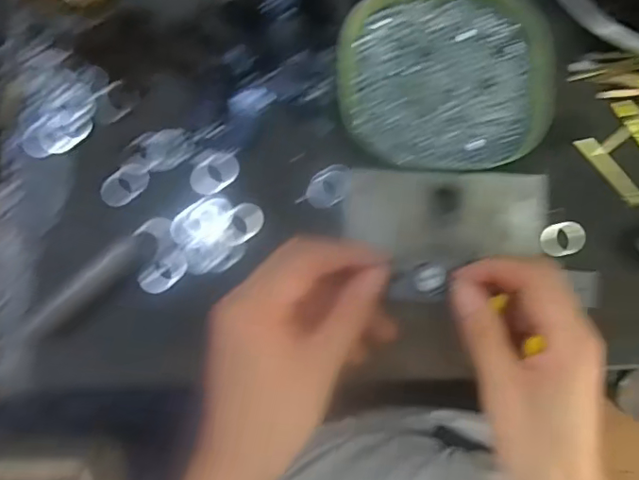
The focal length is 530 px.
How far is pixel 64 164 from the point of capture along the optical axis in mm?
436

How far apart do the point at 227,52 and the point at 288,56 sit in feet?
0.152

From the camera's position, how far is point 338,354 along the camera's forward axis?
317 mm

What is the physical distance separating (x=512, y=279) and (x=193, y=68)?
28.7 centimetres

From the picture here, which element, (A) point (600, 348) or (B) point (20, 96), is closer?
(A) point (600, 348)

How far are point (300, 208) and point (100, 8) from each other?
0.692ft

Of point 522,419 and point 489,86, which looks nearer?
point 522,419

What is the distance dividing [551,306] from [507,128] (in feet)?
0.528

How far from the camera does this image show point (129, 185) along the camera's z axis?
429mm

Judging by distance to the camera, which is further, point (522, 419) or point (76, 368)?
point (76, 368)

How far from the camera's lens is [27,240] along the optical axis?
0.436 metres

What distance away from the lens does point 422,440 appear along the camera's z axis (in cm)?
47.8

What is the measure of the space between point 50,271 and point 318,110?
22.9cm

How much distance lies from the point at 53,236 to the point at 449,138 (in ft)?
0.993

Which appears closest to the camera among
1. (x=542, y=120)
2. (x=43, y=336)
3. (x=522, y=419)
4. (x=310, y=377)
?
(x=522, y=419)

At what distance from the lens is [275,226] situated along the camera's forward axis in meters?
0.419

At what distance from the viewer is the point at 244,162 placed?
42.3 centimetres

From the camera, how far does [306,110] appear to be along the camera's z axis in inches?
16.31

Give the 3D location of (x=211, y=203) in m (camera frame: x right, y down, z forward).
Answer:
(-0.077, -0.028, 0.423)

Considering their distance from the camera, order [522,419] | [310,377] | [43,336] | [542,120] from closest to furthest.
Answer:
[522,419] < [310,377] < [542,120] < [43,336]

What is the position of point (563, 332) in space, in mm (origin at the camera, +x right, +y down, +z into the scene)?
(136, 52, 280)

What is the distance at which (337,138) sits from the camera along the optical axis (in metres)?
0.409

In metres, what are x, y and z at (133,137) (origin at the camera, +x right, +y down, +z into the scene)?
(-0.136, -0.078, 0.433)
